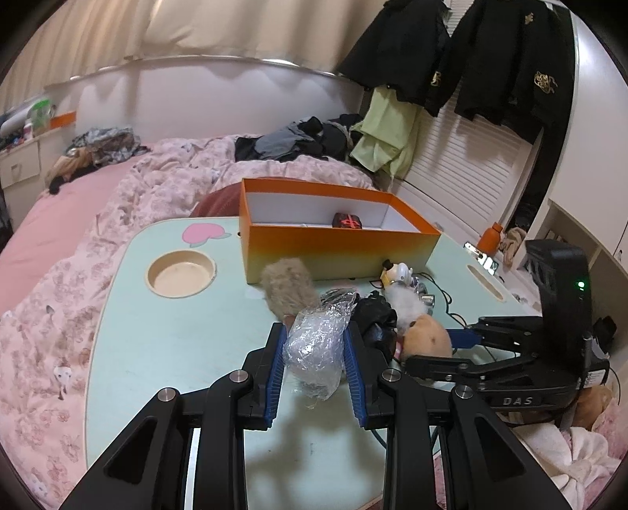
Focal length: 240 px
Operator: Tell me the distance from the viewpoint to the surface at (166, 332). Report lengths in m.
Robot: 0.165
Operator: How far into the scene is the surface at (507, 348), counting from the camera in m?
Robot: 0.154
Operator: I need the actual distance from the surface at (403, 174) to the surface at (507, 348), not the on-screen one. Report lengths in m.
Robot: 1.157
Operator: Tell me the distance from the viewpoint to the surface at (283, 434). Report lengths in m.
Robot: 0.124
Operator: For the surface at (418, 133) and the surface at (349, 218), which is farther from the camera?
Robot: surface at (418, 133)
Operator: The surface at (403, 174) is how far from the camera in m?
Robot: 1.156
Operator: Distance of the surface at (219, 273) from the lens in m?
Robot: 0.238
Operator: Length of the straight line joining the surface at (219, 273) and the surface at (166, 332) in m?
Robot: 0.088
